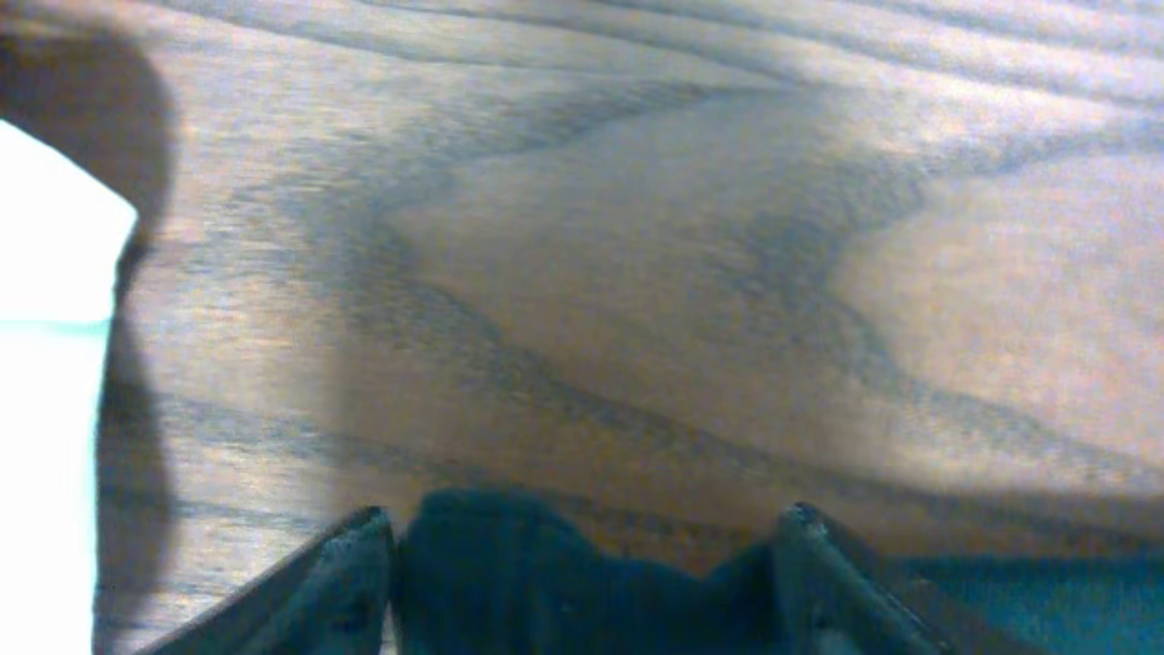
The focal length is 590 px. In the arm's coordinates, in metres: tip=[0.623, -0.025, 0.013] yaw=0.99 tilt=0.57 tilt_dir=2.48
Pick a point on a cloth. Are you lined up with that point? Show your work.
Cloth: at (66, 219)
Spot straight below the gripper: (578, 517)
Gap right in the image ≈ -0.081 m
Gap up in the image ≈ 0.049 m
Image right, in the arm's axes = (cos(yaw), sin(yaw)) = (cos(0.99), sin(0.99)) = (0.549, 0.836)
Image up, in the arm's axes = (-sin(yaw), cos(yaw)) = (-0.836, 0.549)
Move = gap right · image right + gap up · image up = -0.081 · (0.549, 0.836) + 0.049 · (-0.836, 0.549) = (-0.085, -0.041) m
Goal = tip + move = (0.623, -0.025) + (-0.085, -0.041) = (0.538, -0.066) m
Distance to move = √((-0.085)² + (-0.041)²) = 0.094 m
Lined up (within 0.02 m)? 0.094 ≥ 0.02, so no
